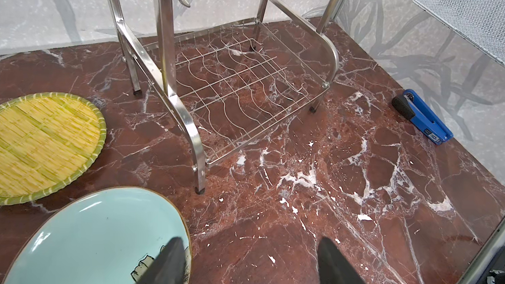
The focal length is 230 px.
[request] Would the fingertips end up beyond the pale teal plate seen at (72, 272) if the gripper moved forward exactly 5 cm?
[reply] No
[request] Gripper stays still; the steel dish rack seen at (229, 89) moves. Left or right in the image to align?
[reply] Right
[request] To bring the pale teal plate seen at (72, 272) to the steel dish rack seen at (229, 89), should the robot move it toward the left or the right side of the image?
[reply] Right
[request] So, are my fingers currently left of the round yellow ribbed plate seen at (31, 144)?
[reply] No
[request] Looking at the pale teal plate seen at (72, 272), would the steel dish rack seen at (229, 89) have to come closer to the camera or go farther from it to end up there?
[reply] Closer
